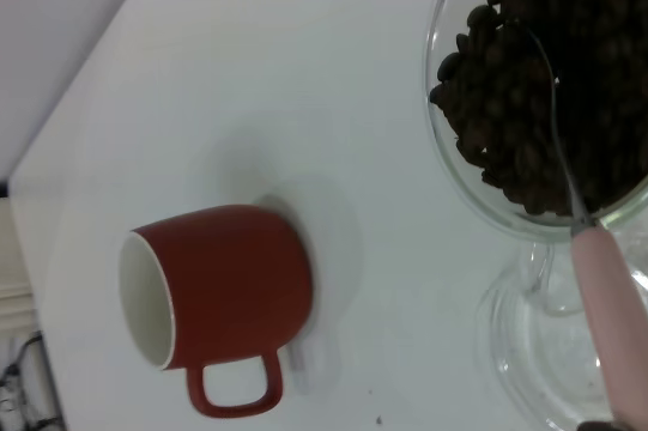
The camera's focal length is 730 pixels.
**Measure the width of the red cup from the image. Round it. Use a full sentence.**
To grasp the red cup, the gripper must open about 4 inches.

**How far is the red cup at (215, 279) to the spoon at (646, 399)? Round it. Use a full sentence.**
The actual distance between the red cup at (215, 279) and the spoon at (646, 399) is close to 11 inches.

